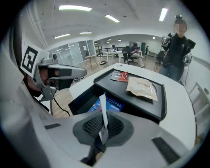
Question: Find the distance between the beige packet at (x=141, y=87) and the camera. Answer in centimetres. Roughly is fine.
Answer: Maybe 12 centimetres.

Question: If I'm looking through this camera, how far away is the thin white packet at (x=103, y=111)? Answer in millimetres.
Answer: I'd say 100 millimetres.

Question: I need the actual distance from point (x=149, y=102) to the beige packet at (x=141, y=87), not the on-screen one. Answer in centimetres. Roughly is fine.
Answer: Straight line: 5 centimetres.

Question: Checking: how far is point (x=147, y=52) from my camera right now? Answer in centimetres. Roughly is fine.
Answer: Roughly 318 centimetres from the viewpoint.

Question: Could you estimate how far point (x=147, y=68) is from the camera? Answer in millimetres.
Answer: The depth is 2056 millimetres.

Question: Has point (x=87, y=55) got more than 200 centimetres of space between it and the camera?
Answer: yes

